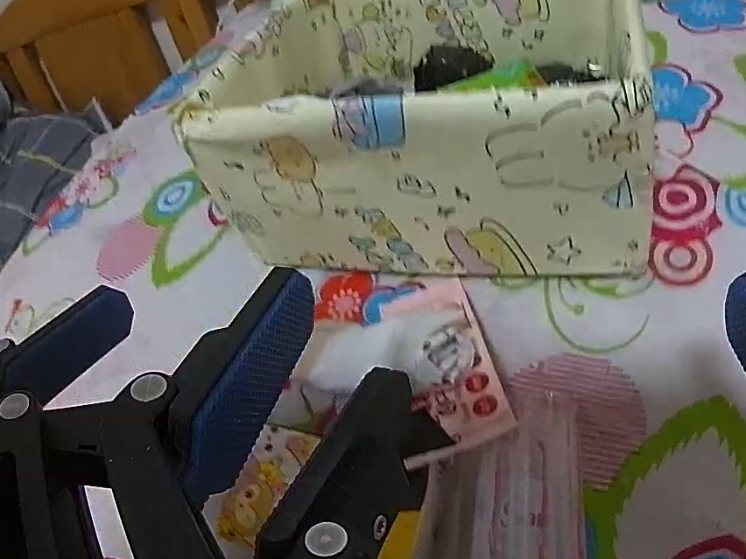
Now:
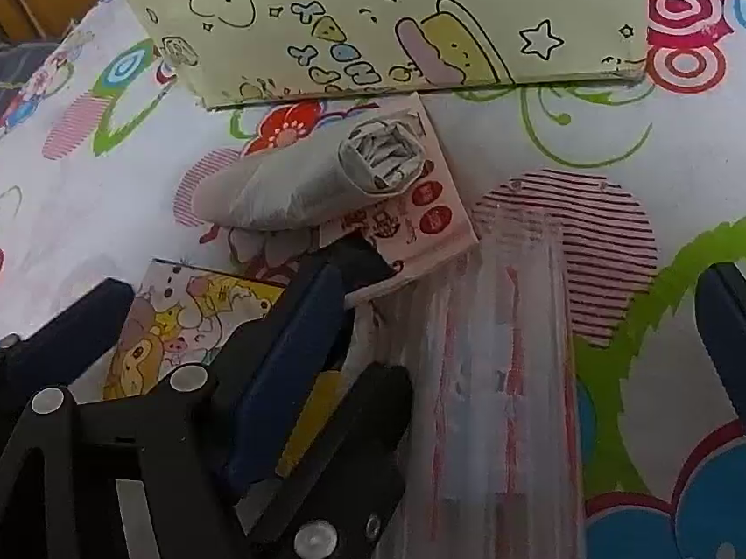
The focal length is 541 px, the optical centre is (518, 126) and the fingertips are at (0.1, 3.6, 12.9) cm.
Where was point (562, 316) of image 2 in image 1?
[575, 470]
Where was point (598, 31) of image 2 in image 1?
[610, 245]
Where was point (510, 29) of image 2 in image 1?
[539, 242]
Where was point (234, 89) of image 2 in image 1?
[295, 257]
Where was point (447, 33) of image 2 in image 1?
[487, 242]
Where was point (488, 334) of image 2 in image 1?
[523, 486]
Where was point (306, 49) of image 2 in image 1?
[366, 240]
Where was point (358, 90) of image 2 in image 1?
[407, 272]
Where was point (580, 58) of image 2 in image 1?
[594, 261]
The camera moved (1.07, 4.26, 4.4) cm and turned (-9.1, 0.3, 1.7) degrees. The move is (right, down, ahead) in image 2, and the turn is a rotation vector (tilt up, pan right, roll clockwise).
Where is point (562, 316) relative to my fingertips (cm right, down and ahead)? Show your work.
Match in image 1: (575, 470)
Lens distortion: too large to triangulate
Estimated depth ≈ 11.8 cm
Right of the camera ≈ 1.0 cm
Down from the camera ≈ 4.4 cm
Offset = (right, down, depth) - fingertips = (1.0, 4.4, 11.8) - (0.1, 3.6, 12.9) = (0.9, 0.8, -1.1) cm
Would the fingertips close on that exact spot? yes
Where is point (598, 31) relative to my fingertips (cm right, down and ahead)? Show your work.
Match in image 1: (610, 245)
Lens distortion: small
Without the rotation = (610, 245) rotated by (9.1, -0.3, -1.7) degrees = (607, 155)
Parallax in y = 155 - 31 = 124 px
Pixels from centre = 155 - 126 = 29 px
Depth = (focal length · move down - pixels from centre · move ahead) / parallax = (541 · 4.26 - 29 · 4.4) / 124 = (2304.66 - 127.6) / 124 = 2177.06 / 124 = 17.6 cm
Right of the camera = (x - centre x) · depth / focal length = (598 - 518) · 17.6 / 541 = 2.6 cm
Down from the camera = (y - centre y) · depth / focal length = (31 - 126) · 17.6 / 541 = -3.1 cm
Offset = (right, down, depth) - fingertips = (2.6, -3.1, 17.6) - (0.1, 3.6, 12.9) = (2.5, -6.7, 4.7) cm
Would the fingertips close on that exact spot? no
